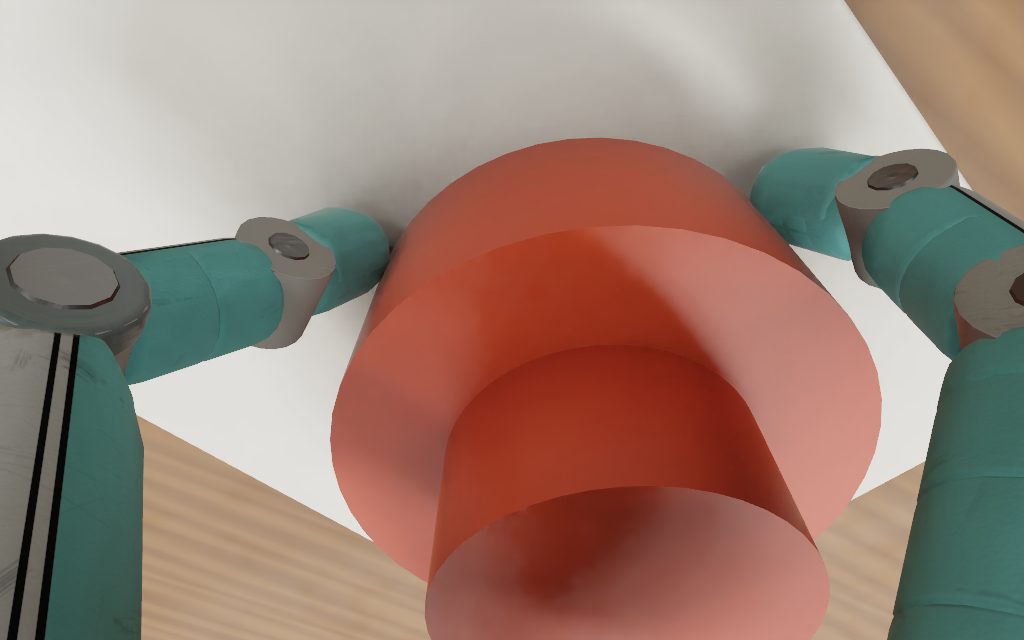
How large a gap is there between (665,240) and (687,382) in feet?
0.087

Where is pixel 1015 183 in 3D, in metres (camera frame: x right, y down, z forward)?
(0.137, -0.037, 0.165)

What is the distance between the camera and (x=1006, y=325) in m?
0.078

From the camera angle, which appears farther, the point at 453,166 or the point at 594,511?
the point at 453,166

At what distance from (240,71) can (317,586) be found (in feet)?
0.724

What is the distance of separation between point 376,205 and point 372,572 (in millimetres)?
178

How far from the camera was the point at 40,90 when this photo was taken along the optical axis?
0.139 metres

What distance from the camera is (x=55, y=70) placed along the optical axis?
0.449 feet

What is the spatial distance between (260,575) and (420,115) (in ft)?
0.722

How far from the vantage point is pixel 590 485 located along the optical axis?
8.9 cm

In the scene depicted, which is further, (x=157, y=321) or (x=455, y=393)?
(x=455, y=393)

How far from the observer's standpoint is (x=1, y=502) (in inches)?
2.38

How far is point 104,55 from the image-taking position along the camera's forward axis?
13.5 centimetres

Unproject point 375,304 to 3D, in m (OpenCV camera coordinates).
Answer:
(-0.030, -0.003, 0.132)

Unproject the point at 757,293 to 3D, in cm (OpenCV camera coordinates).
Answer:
(4.5, -0.5, 11.0)

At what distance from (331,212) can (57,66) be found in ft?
0.224

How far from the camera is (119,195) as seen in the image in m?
0.153

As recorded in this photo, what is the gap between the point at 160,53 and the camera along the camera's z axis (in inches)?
5.31

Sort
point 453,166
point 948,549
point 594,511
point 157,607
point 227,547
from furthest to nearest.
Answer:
point 157,607
point 227,547
point 453,166
point 594,511
point 948,549

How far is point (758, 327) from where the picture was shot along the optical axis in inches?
4.51

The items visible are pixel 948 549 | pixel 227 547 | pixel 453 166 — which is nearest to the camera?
pixel 948 549

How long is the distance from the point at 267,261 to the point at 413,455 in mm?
52

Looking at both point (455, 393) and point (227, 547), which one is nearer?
point (455, 393)
